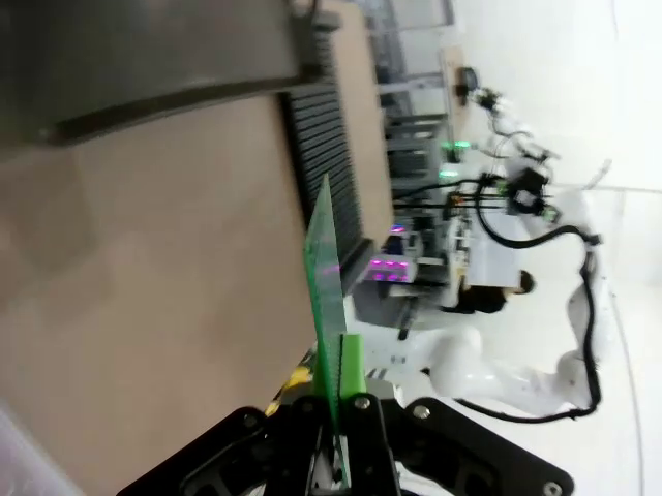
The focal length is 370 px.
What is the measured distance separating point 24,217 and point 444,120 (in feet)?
8.80

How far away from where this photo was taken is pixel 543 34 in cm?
298.0

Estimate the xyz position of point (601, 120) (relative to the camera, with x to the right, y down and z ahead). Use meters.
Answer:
(2.864, -1.580, 3.131)

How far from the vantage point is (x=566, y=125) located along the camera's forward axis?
11.013 feet

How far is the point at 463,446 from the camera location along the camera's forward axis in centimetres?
8.7

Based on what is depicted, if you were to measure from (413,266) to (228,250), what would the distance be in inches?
101.00

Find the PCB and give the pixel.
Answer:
(326, 280)

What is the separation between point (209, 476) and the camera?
0.08 metres

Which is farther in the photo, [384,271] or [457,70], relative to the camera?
[384,271]

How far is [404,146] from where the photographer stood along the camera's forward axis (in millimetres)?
2369

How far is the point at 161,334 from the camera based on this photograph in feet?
1.15

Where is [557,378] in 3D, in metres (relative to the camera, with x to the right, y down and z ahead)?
(0.538, 0.278, 0.780)

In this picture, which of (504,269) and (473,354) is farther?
(504,269)

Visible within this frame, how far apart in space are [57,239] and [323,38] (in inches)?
20.74

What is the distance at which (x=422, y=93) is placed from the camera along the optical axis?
11.860 ft

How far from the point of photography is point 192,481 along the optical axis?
0.254 feet

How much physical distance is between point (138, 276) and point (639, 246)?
16.476 ft

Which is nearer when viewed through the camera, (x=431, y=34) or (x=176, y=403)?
(x=176, y=403)
